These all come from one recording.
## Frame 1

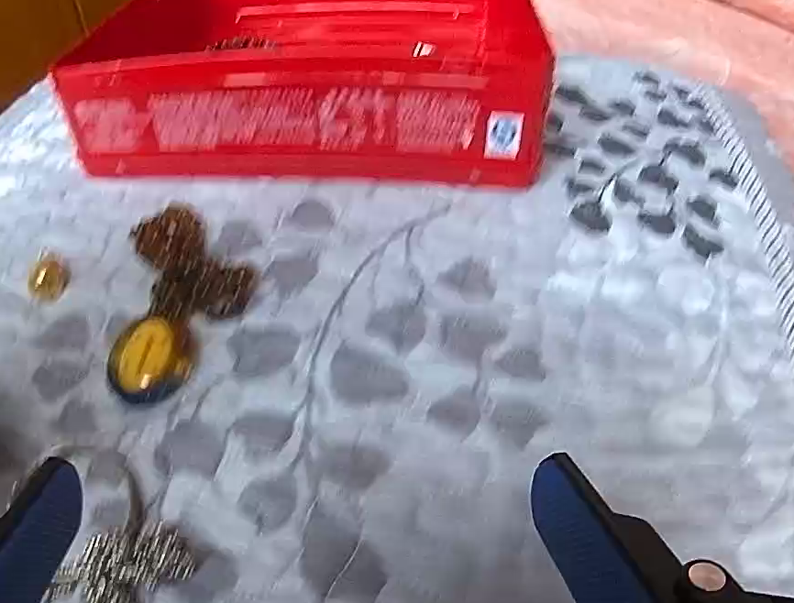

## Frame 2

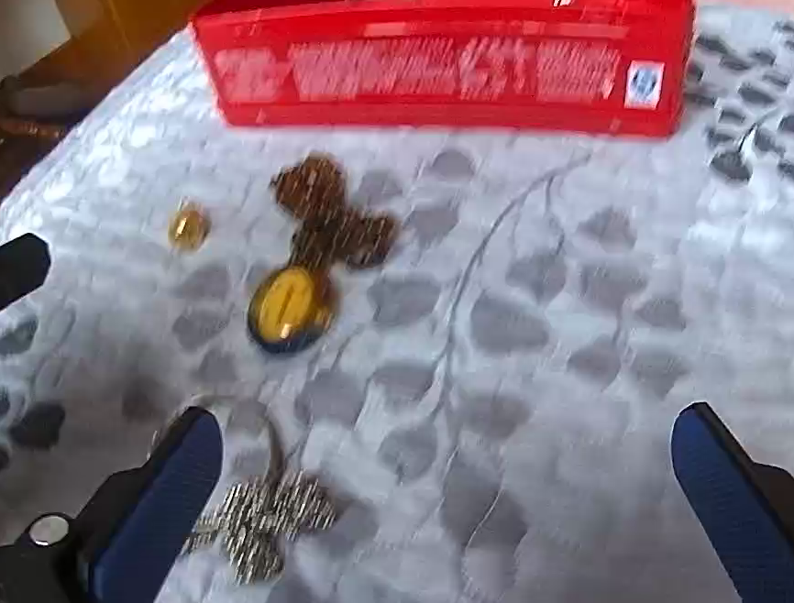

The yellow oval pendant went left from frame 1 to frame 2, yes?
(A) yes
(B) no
B
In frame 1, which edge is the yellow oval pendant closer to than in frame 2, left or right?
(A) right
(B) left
B
